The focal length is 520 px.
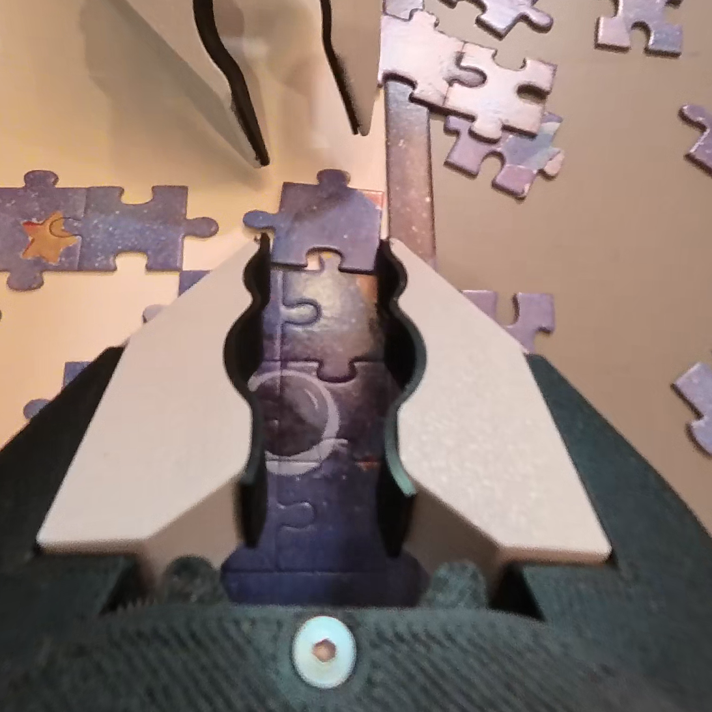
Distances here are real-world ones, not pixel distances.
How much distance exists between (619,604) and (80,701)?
5.5 centimetres

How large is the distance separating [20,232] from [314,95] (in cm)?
10.2

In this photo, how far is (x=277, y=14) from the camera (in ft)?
0.540

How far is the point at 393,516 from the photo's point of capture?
0.270ft

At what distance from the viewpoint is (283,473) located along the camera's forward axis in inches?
5.84

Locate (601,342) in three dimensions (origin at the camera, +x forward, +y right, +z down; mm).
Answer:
(156, 70, -5)

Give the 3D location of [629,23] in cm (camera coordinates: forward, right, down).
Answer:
(16.7, 9.1, -11.2)

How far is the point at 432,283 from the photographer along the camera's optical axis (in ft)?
0.366

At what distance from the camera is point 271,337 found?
15.2 centimetres

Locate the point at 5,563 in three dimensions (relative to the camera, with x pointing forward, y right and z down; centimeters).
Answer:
(6.2, -4.1, 2.3)

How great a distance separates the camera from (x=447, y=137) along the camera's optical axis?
163 millimetres

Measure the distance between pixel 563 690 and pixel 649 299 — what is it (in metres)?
0.133

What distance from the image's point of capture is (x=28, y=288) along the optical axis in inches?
5.95

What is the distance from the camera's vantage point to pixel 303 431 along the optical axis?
0.150 meters

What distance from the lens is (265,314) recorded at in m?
0.153
